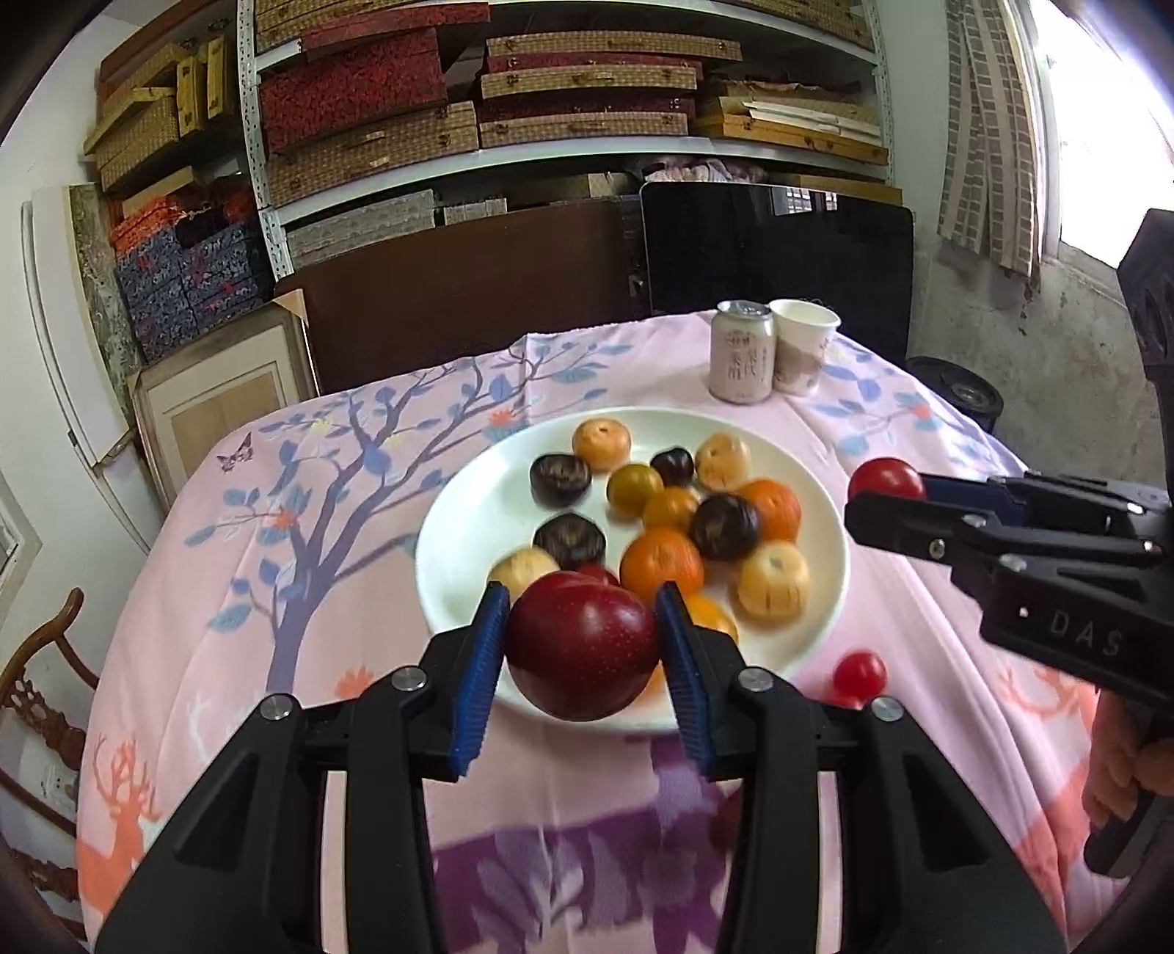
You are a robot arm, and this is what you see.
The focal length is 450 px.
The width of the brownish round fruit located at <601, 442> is 4.3 cm.
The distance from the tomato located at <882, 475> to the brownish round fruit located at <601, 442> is 21.9 cm.
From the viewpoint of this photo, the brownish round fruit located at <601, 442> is 32.7 cm away.
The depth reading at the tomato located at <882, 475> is 12.8 cm.
